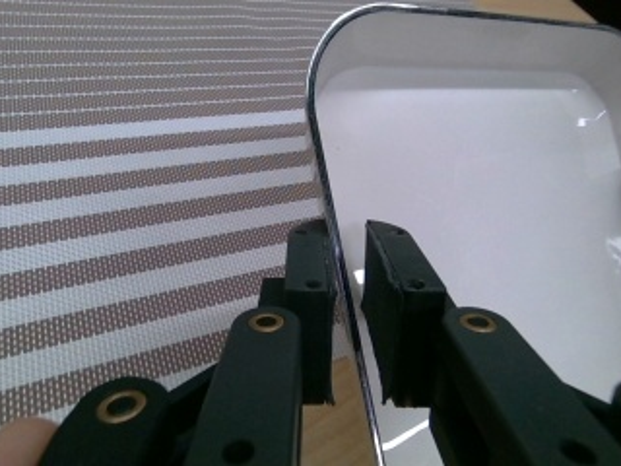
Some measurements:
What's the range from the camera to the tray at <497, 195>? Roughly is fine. 6 inches
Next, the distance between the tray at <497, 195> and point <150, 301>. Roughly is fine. 5 inches
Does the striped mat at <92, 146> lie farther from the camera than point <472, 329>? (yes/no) Yes
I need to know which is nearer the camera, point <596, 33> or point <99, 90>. Point <596, 33>
